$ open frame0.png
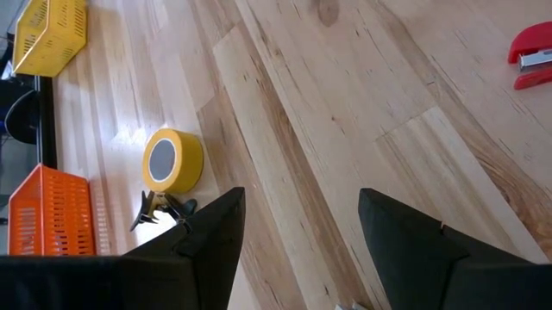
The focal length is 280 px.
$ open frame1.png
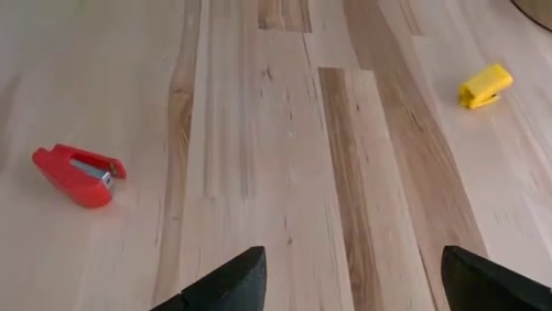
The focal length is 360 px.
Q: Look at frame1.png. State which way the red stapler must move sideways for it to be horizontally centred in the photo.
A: right
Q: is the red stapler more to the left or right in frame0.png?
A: right
